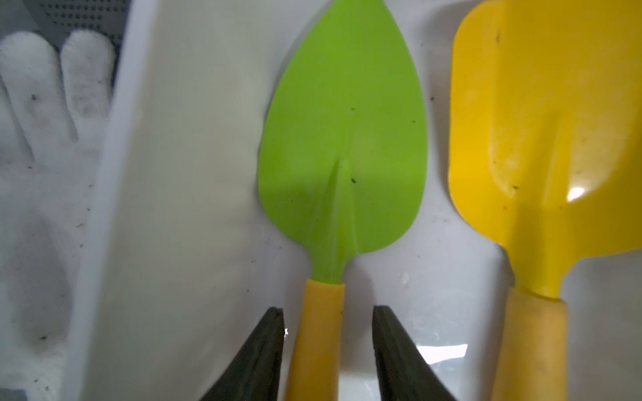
Input: Is the yellow shovel to the gripper's left or to its right?
Output: Right, as far as I can tell.
Input: What is the Euclidean distance from the gripper fingertips to the yellow handle seen at (313, 378)? No need to be exact.
Output: It's 2 centimeters.
